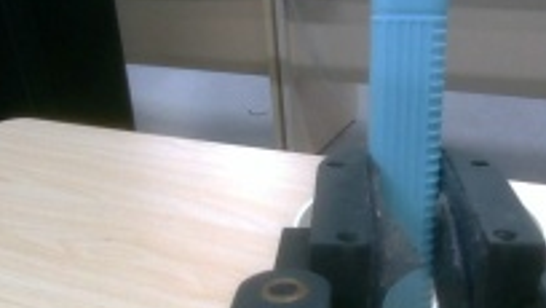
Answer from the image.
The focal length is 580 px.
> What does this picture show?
A black gripper holds a blue, ridged object upright near a light wood-grain tabletop.
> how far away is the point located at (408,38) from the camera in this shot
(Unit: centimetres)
8.6
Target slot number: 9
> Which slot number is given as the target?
The target is slot number 9.
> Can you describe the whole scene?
A blue object with ridges stands between the dark jaws of a gripper in the foreground. Behind it is a pale wood-grain tabletop. The background has beige and grayish surfaces, with a very dark area at the upper left.
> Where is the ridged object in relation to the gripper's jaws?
Between the two jaws
